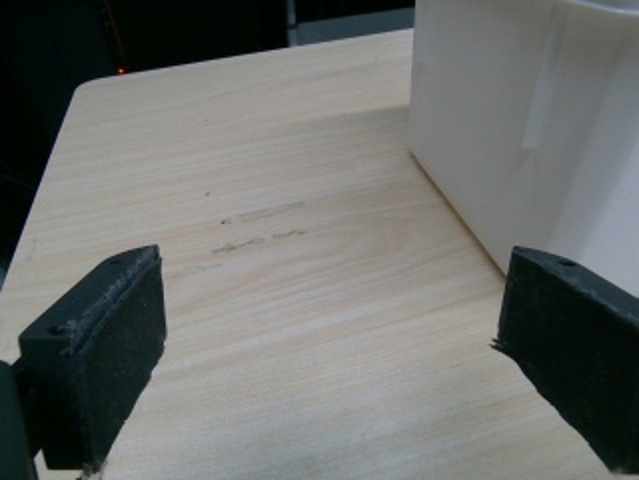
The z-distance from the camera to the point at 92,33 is 1028 millimetres.
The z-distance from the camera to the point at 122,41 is 1315 millimetres.
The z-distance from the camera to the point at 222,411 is 169 millimetres.
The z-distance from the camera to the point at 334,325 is 199 millimetres.
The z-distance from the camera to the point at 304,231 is 250 millimetres.
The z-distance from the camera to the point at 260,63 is 459 millimetres.
